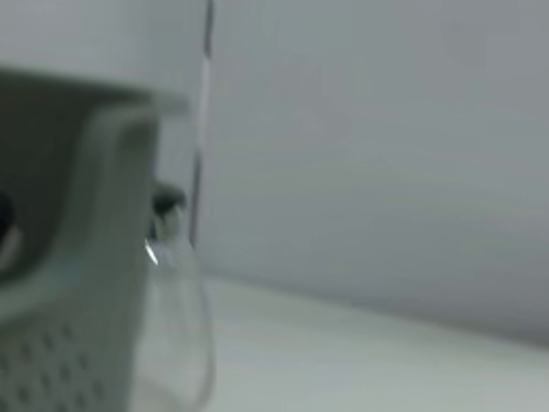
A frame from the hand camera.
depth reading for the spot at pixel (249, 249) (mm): 952
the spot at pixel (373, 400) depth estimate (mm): 722
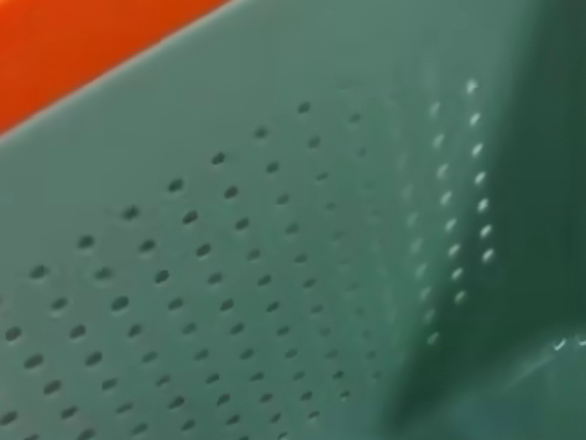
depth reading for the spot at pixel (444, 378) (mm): 318
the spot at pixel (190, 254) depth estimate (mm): 229
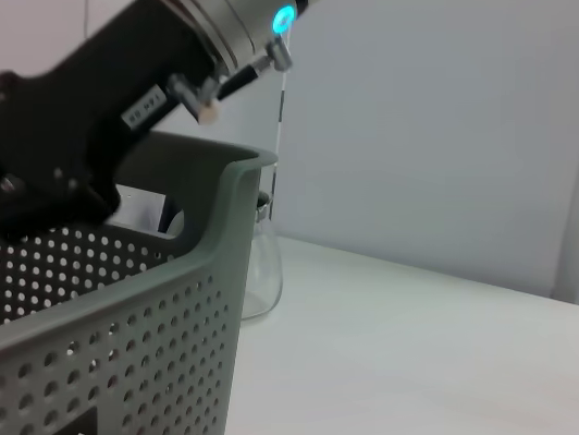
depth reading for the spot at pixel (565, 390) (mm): 557
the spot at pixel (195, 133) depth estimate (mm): 750
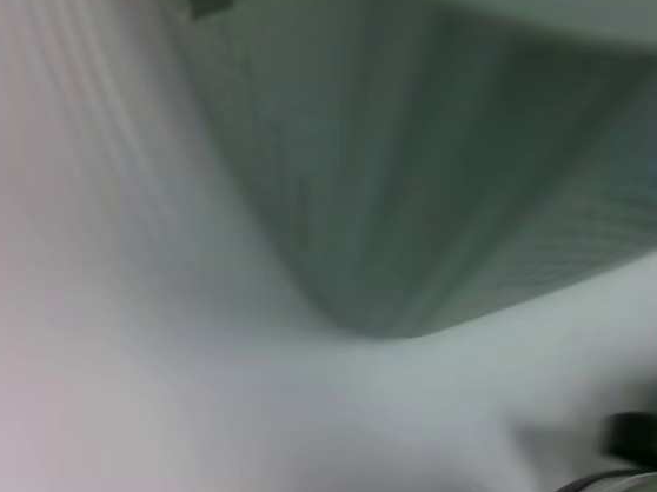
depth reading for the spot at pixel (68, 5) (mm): 295
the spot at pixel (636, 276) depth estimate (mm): 274
